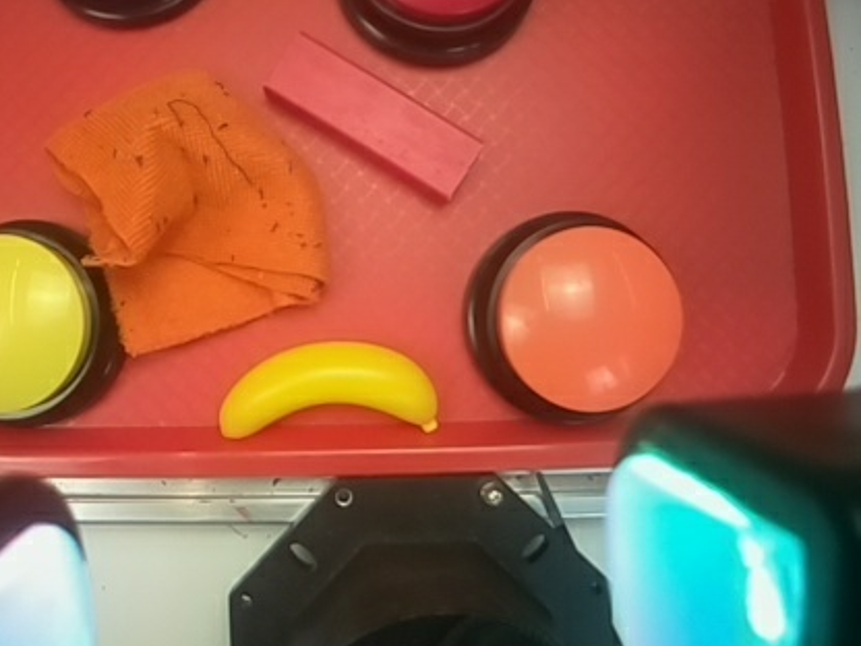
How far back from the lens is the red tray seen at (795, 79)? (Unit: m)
around 0.308 m
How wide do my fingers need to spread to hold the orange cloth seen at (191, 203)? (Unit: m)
around 0.091 m
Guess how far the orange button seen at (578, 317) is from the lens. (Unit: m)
around 0.268 m
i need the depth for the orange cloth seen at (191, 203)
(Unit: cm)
around 27.4 cm
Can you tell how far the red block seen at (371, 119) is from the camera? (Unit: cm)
around 29.1 cm
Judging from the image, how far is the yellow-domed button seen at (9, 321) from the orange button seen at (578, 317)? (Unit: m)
around 0.222 m
